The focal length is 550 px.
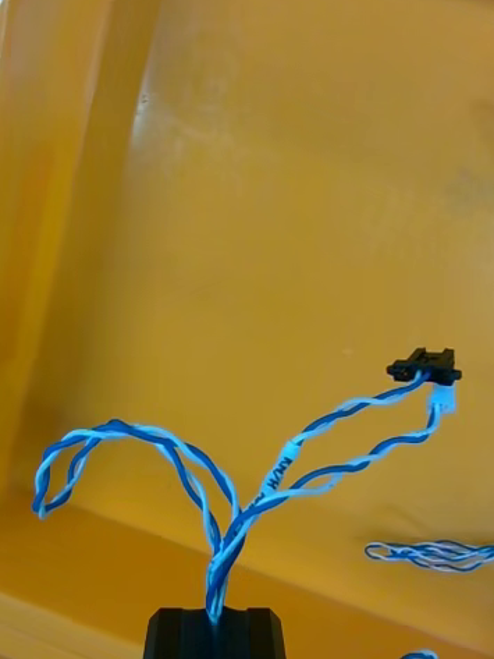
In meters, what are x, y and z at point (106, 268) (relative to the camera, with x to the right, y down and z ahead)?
(-0.064, -0.028, 0.248)

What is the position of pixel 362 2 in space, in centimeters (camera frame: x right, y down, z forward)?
(4.4, -12.5, 21.8)

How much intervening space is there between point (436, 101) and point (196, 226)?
0.107m

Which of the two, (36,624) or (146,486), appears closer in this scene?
(36,624)

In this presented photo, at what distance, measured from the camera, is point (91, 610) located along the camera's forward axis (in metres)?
0.220

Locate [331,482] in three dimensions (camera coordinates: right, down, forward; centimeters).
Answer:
(3.9, 7.1, 25.5)

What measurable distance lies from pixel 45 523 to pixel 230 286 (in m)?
0.146

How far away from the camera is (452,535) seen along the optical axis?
256 mm

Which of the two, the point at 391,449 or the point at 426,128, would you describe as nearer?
the point at 426,128

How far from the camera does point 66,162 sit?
23.5 cm

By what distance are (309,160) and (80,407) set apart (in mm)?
154

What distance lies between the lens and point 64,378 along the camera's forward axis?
26.0cm

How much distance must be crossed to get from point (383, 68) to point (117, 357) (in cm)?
16.5

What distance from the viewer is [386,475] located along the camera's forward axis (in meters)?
0.253

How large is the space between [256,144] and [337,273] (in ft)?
0.208

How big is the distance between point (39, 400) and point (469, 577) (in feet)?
0.733

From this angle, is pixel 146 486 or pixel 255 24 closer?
pixel 255 24

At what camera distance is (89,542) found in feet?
0.842

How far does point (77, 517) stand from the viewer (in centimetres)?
27.0

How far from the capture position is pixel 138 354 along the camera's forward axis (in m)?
0.254

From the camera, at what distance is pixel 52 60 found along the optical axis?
20.2 centimetres
